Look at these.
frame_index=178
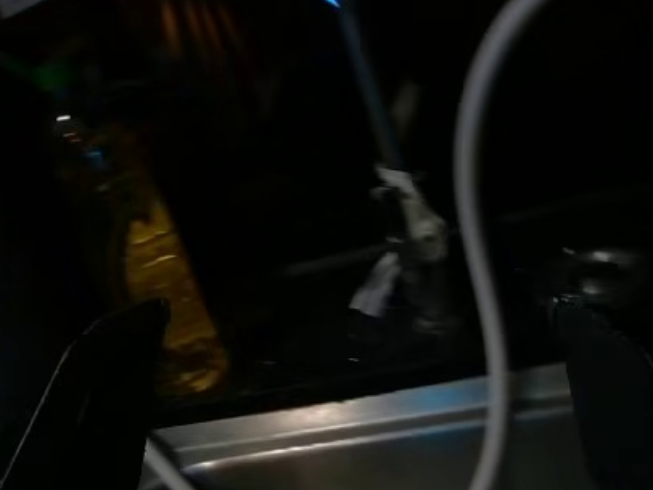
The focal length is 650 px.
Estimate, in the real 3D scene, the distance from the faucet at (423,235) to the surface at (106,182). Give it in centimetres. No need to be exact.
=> 23 cm
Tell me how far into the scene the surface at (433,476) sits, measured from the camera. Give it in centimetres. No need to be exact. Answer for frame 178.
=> 42 cm
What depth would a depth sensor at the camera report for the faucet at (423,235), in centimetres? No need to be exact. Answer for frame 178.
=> 39 cm
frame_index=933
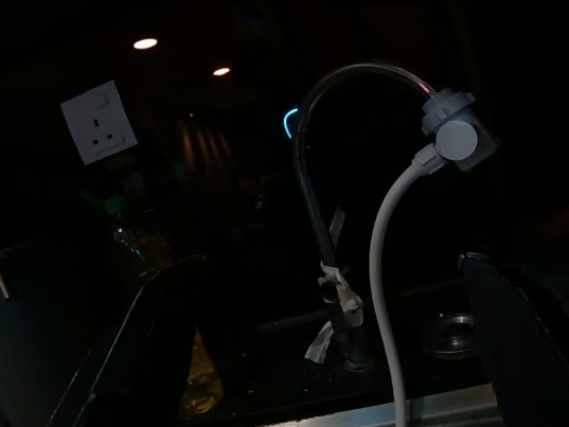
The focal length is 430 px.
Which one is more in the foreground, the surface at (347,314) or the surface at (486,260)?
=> the surface at (486,260)
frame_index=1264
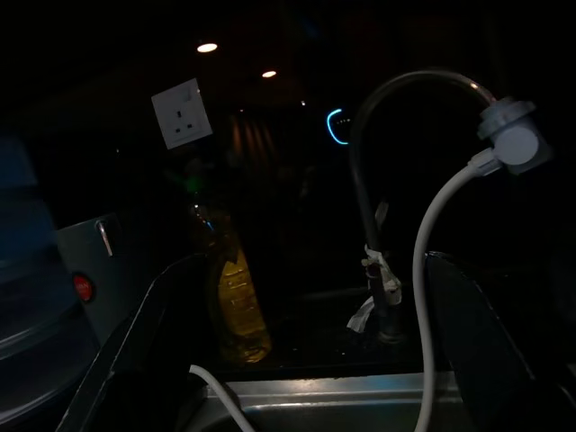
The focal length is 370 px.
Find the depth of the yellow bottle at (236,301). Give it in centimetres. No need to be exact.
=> 49 cm
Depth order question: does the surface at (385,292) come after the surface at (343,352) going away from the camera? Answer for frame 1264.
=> nope
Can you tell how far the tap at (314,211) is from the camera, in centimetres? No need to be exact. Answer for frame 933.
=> 43 cm
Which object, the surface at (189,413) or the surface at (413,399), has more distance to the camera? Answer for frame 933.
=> the surface at (189,413)
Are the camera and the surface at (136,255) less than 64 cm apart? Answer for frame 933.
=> yep
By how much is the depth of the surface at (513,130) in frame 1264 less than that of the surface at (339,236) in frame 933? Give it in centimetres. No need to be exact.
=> 22 cm
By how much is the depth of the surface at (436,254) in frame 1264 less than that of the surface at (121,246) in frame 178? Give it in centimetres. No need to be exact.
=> 38 cm
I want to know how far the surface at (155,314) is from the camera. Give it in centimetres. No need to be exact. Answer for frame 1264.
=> 7 cm
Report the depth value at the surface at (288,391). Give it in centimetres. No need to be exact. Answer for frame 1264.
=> 44 cm
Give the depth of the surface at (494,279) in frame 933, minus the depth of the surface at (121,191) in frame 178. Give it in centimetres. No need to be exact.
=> -37 cm
